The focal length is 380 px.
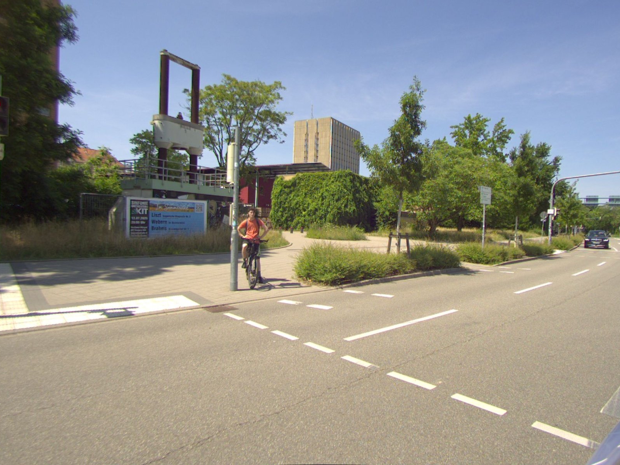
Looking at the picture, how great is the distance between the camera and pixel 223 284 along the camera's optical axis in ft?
29.6

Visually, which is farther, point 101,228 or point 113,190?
point 113,190

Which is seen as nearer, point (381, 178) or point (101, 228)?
point (381, 178)

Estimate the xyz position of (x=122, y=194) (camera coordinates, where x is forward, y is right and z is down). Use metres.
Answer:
(15.05, -7.18, -1.42)

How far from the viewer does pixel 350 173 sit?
123 feet

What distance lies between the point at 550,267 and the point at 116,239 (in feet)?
54.3

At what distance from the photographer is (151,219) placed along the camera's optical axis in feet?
51.7

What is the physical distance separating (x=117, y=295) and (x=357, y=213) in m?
30.6

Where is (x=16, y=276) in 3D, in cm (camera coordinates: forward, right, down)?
(886, -654, 94)

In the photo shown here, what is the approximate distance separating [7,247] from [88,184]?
47.5 feet

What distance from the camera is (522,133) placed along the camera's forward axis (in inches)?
817

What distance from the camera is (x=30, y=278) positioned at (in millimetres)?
8701

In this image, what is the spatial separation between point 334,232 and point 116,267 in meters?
17.7

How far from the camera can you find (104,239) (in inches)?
524

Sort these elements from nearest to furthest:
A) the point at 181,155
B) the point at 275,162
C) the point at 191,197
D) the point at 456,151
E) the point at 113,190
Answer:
the point at 191,197 < the point at 113,190 < the point at 456,151 < the point at 181,155 < the point at 275,162

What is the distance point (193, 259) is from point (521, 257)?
51.0 feet

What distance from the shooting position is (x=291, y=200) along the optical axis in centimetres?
3938

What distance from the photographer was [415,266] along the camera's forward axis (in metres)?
12.6

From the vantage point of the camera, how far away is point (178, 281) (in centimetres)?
918

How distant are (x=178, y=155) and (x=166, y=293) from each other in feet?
144

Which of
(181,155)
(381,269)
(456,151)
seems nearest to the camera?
(381,269)

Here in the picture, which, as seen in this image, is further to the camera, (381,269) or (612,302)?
(381,269)

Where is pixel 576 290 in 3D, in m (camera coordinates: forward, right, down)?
(9.39, 6.67, 1.40)
